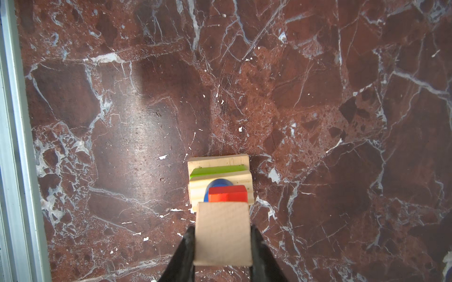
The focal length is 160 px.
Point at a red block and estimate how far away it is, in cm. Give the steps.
Location: (226, 193)
Endpoints: (208, 193), (247, 193)
Apparent size = 247 − 208 = 39 px
Real size ≈ 3.0 cm
Depth = focal length × real size / apparent size = 160 × 3.0 / 39 = 12.3 cm
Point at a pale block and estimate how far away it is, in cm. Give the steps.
Location: (223, 226)
Endpoints: (194, 233), (250, 234)
Apparent size = √((250 − 194)² + (234 − 233)²) = 56 px
Real size ≈ 2.9 cm
Depth = focal length × real size / apparent size = 160 × 2.9 / 56 = 8.3 cm
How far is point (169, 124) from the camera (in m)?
0.218
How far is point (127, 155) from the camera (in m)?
0.222
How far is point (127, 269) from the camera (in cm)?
23.9
